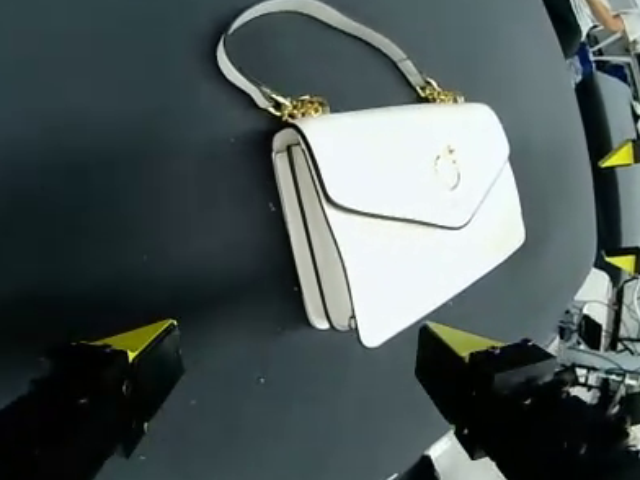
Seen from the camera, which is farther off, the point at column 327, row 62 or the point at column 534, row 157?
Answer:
point at column 534, row 157
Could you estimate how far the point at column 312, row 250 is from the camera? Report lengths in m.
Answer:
0.201
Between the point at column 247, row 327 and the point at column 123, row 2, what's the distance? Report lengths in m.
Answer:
0.231
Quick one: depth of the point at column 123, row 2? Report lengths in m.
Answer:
0.158
